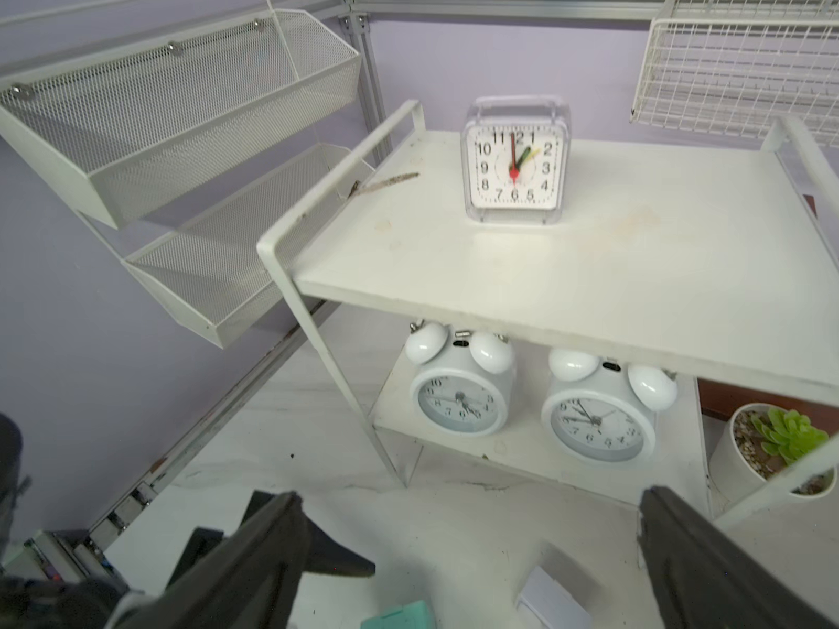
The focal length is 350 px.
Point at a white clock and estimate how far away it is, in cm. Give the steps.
Location: (516, 132)
Edges: (462, 160), (566, 160)
Size in pixels = 566 − 462 = 104 px
Real size ≈ 5.8 cm
Distance from the camera = focal length × real size ÷ size in pixels = 350 × 5.8 ÷ 104 = 19.5 cm
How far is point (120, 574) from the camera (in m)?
0.41
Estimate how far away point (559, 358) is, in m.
0.25
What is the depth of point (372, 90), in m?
0.67
